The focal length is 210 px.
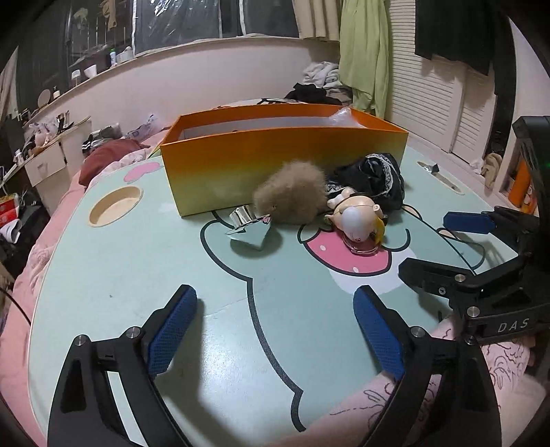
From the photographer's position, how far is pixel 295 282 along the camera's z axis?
0.424ft

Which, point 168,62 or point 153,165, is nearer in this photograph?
point 153,165

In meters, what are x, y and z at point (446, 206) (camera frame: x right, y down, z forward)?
(0.211, -0.029, 0.193)

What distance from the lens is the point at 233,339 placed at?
101mm

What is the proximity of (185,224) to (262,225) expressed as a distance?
0.073m

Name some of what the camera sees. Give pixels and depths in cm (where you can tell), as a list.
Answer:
- brown fur ball (292,196): 14.5 cm
- orange box (275,165): 16.5 cm
- mint-green table (137,275): 12.9 cm
- black lace-trimmed garment (375,179)
- round cutout (115,206): 20.5 cm

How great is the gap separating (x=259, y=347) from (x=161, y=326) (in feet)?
0.167

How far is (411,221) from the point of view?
0.569 feet

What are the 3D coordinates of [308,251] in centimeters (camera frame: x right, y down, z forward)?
(2.5, 1.5, 14.8)

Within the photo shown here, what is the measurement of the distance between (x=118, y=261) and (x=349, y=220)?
0.180 meters

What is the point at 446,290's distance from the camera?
0.282 ft

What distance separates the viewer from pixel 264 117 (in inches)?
9.69

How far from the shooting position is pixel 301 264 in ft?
0.459

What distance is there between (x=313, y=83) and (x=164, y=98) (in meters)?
1.000

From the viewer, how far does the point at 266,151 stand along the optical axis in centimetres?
15.4

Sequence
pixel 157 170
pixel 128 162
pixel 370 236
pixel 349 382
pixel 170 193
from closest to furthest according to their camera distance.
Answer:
pixel 349 382, pixel 370 236, pixel 170 193, pixel 157 170, pixel 128 162

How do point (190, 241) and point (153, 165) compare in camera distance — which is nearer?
point (190, 241)

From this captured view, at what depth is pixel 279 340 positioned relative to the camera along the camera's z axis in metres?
0.101
